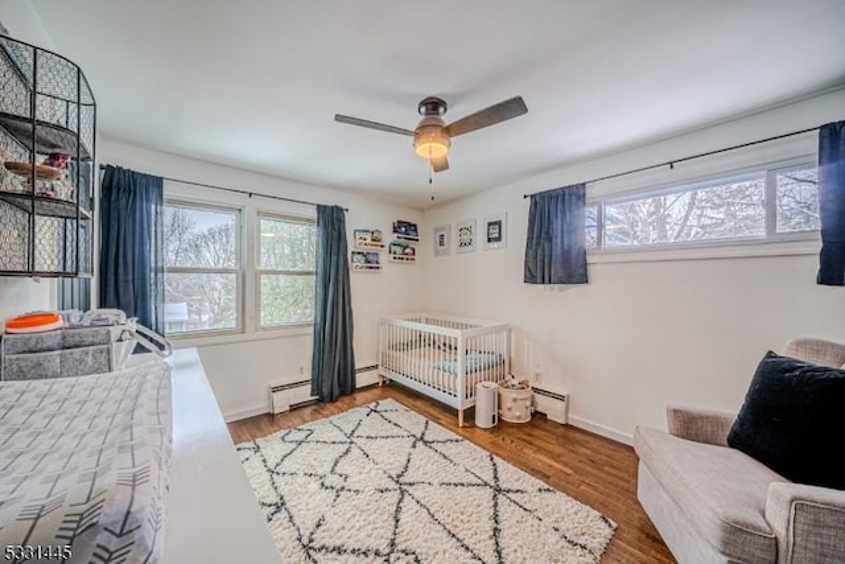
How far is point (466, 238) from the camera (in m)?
3.804
